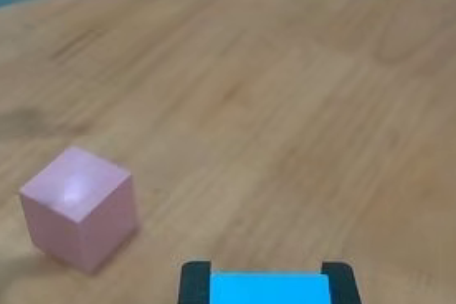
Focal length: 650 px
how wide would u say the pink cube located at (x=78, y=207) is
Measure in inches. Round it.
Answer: Approximately 2 inches.
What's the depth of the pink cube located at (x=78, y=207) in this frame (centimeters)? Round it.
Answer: Its depth is about 23 centimeters.
